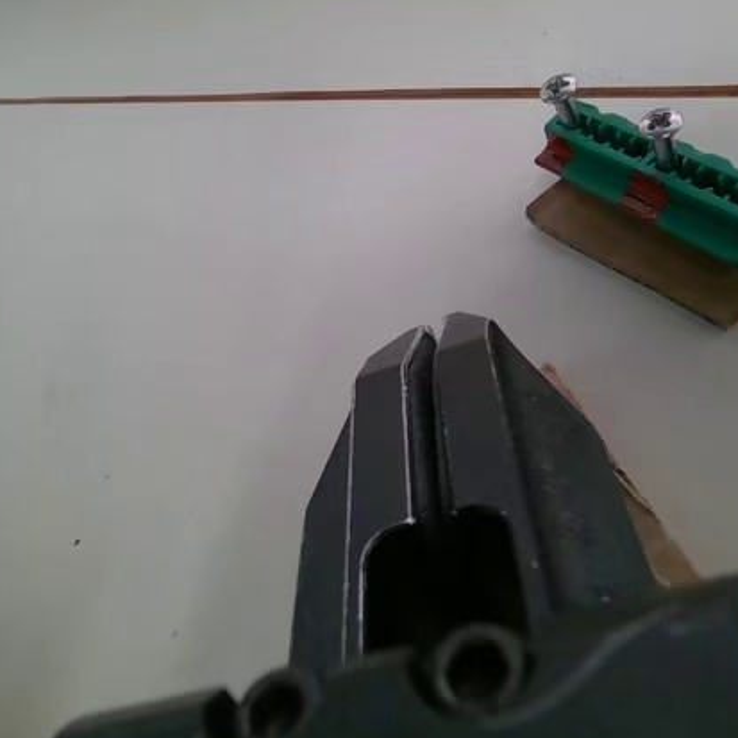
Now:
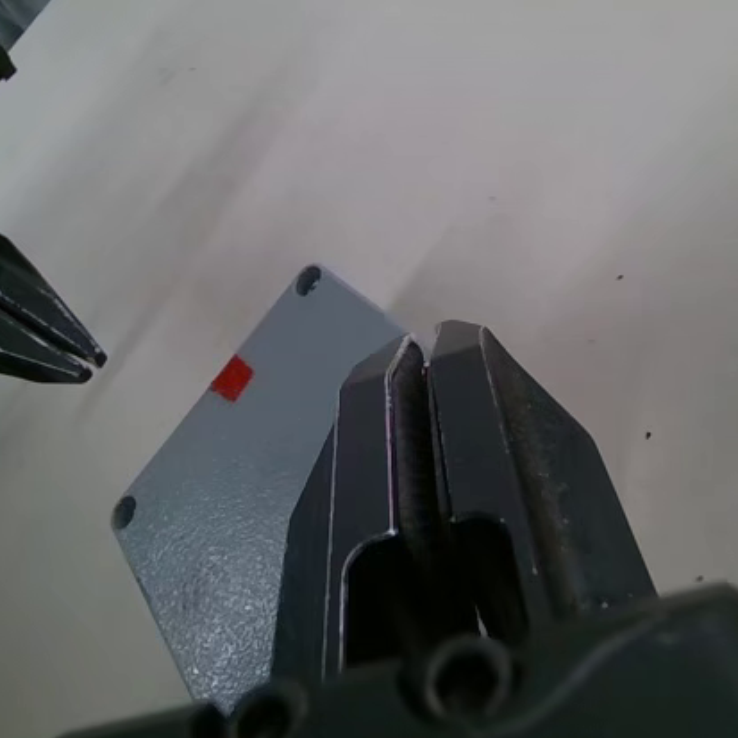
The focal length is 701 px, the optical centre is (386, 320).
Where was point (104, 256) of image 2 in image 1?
out of view
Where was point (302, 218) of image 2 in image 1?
out of view
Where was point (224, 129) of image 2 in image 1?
out of view
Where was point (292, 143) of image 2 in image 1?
out of view
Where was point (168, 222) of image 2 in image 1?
out of view
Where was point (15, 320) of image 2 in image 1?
out of view
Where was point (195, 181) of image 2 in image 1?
out of view
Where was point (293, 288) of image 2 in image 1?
out of view
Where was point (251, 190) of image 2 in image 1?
out of view
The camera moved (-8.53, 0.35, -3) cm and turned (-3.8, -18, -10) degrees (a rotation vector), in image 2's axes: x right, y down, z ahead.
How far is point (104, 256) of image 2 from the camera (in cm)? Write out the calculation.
In image 1: out of view, so can't triangulate
Depth by eye ~ 32.2 cm
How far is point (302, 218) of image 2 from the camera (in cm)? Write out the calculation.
In image 1: out of view, so can't triangulate
Depth by eye ~ 25.1 cm
